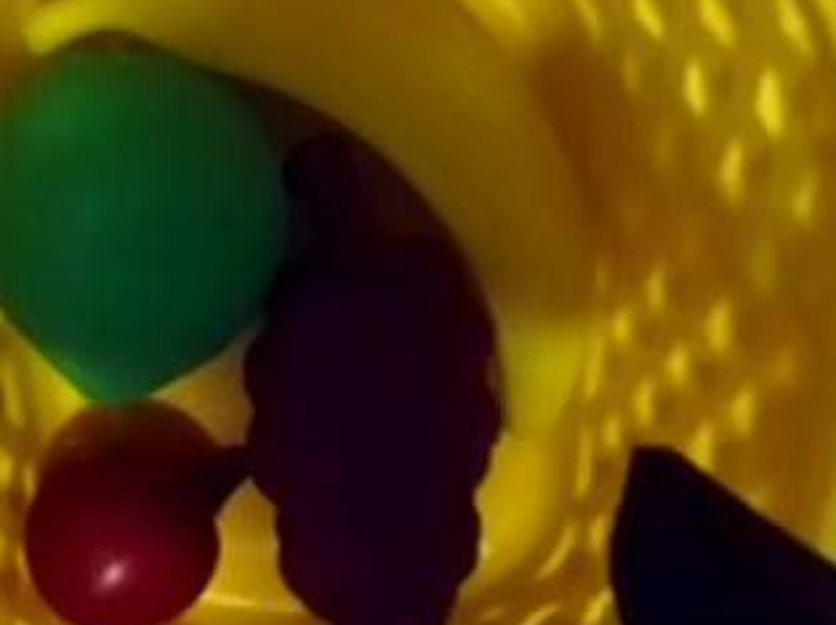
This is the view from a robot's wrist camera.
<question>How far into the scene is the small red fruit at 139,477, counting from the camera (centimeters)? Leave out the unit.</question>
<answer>22.4</answer>
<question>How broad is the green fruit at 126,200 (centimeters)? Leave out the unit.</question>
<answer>5.6</answer>
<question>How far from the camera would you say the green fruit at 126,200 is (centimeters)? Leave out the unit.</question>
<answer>16.7</answer>
